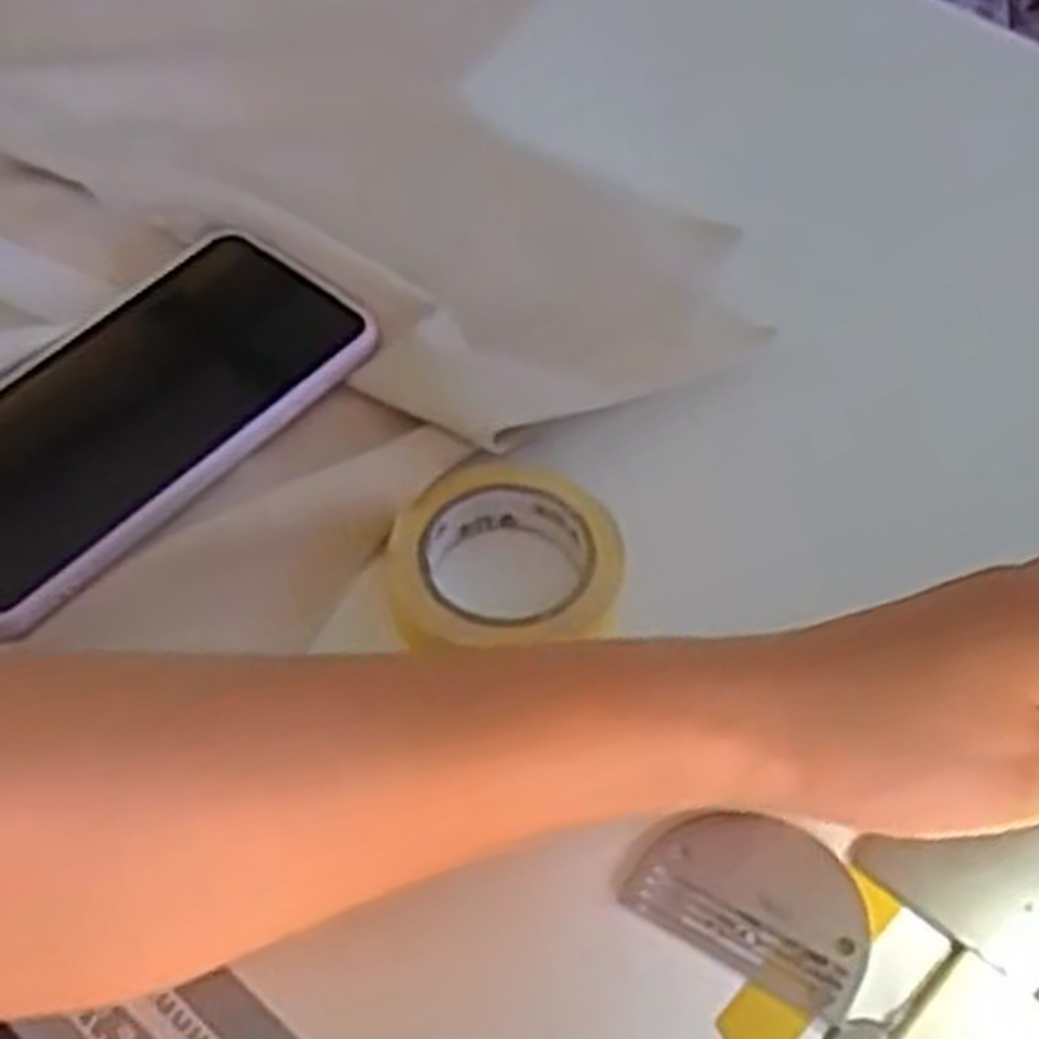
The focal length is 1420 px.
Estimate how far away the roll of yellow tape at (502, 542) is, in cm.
42.0
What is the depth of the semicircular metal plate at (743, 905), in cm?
37.1
